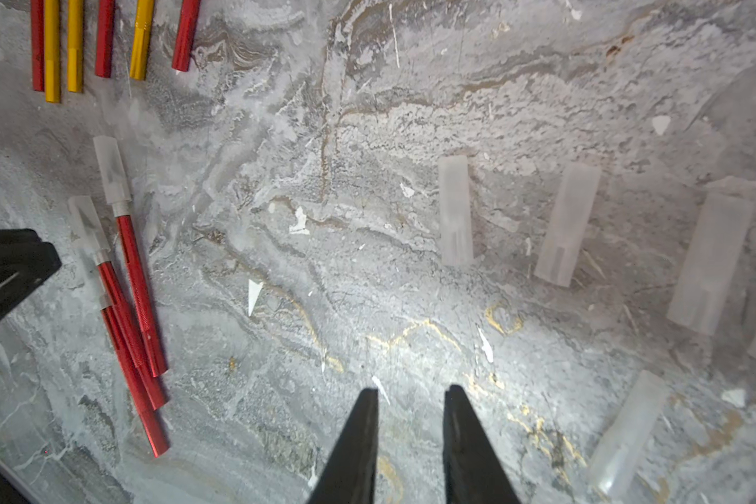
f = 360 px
Need the left-right offset of the translucent protective cap located at (87, 226) wrt the fingertips. Measure in mm. Number only. Count left as positive.
Answer:
+223
Forward distance along the tool axis, fingertips to the translucent protective cap located at (87, 226)? Measure in mm. Number only.
Answer:
144
